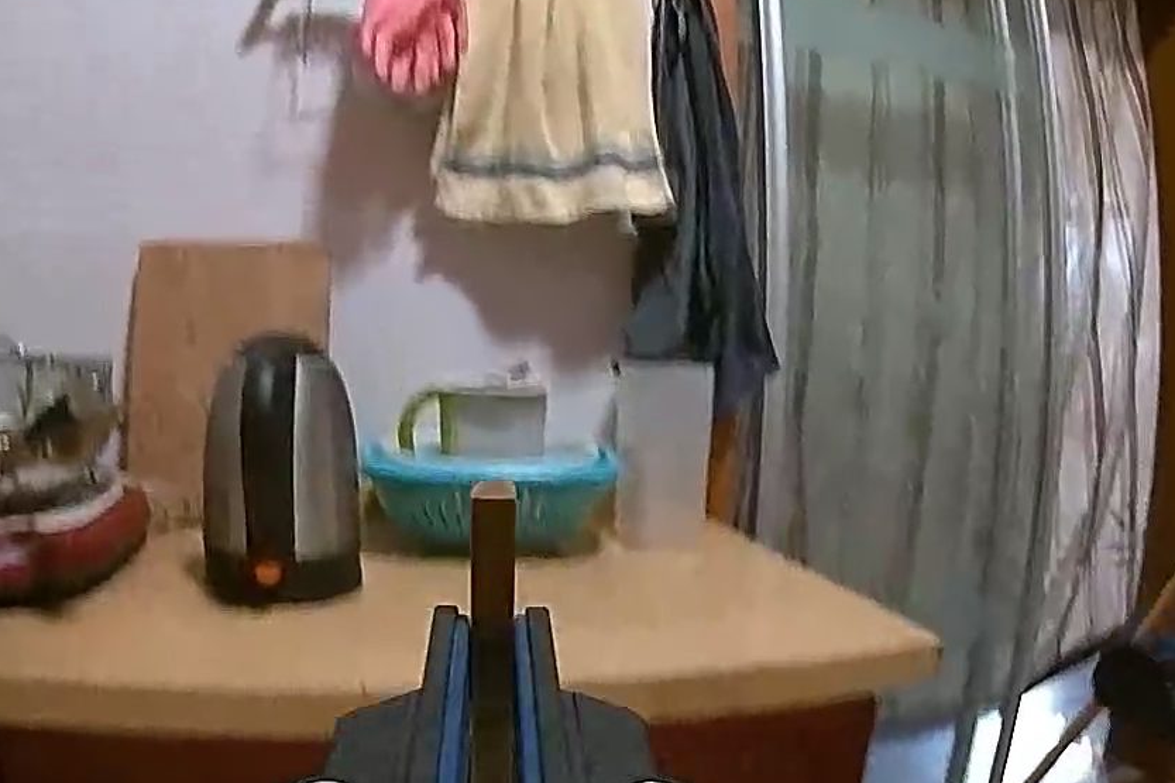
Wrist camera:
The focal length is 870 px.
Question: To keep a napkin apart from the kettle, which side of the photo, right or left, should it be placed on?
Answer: Right

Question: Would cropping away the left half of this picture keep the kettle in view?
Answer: No

